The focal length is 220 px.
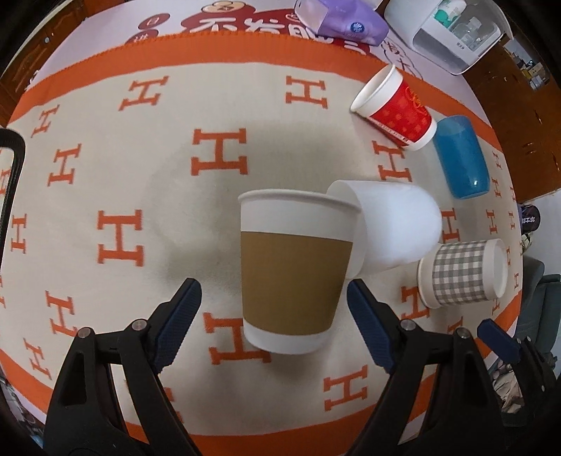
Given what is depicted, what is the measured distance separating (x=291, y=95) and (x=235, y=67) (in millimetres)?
73

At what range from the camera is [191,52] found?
0.188m

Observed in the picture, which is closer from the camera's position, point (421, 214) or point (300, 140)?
point (421, 214)

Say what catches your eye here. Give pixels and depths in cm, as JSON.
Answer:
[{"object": "white cup", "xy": [396, 228], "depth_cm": 12.3}, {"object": "brown-sleeved paper cup", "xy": [295, 270], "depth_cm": 10.0}]

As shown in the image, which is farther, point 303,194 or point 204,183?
point 204,183

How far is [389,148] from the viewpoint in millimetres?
207

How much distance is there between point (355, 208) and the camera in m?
0.109

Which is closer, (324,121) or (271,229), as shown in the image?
(271,229)

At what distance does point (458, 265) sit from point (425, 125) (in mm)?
139

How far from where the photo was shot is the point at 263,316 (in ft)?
0.342

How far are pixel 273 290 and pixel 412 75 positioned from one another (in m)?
0.423

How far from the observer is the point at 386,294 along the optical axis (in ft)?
0.566

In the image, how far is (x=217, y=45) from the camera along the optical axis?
19.7 centimetres

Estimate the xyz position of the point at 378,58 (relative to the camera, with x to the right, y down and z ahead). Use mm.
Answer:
(176, -278, 257)

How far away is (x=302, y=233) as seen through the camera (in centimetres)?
9.9

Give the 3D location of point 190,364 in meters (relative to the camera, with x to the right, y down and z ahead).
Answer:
(-0.066, 0.112, 0.132)

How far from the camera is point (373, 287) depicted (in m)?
0.171

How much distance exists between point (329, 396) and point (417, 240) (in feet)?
0.515
